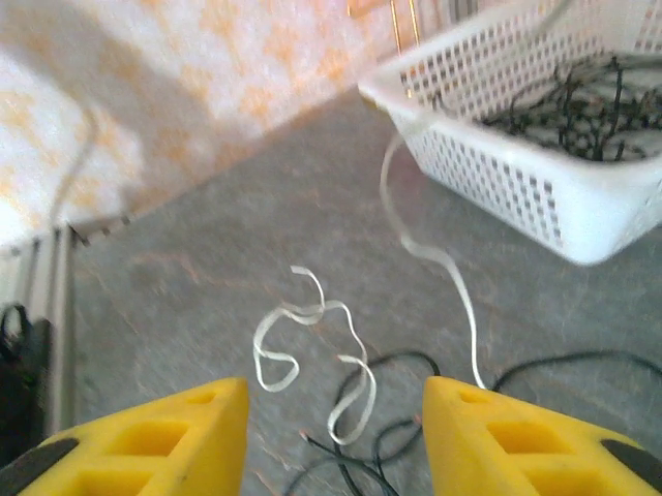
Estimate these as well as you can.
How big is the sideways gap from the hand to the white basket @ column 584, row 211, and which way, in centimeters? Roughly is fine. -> right by 14 centimeters
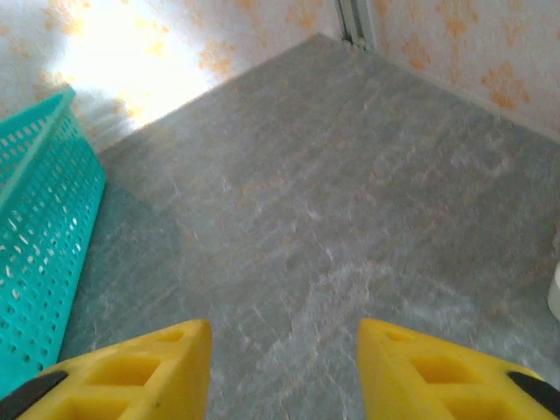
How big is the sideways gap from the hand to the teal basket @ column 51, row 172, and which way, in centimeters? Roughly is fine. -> left by 21 centimeters
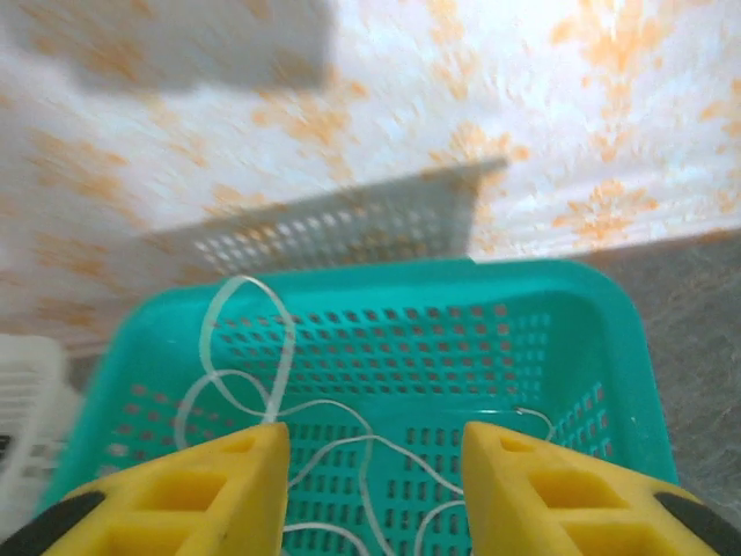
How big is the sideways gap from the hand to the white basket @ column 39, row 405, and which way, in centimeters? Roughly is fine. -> left by 18 centimeters
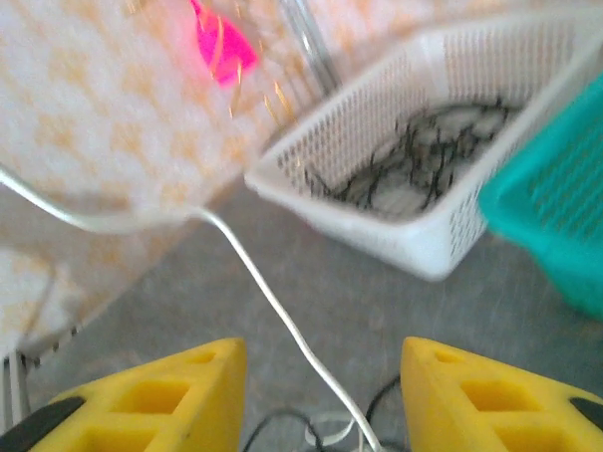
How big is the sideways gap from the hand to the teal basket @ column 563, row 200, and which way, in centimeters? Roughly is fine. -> right by 17 centimeters
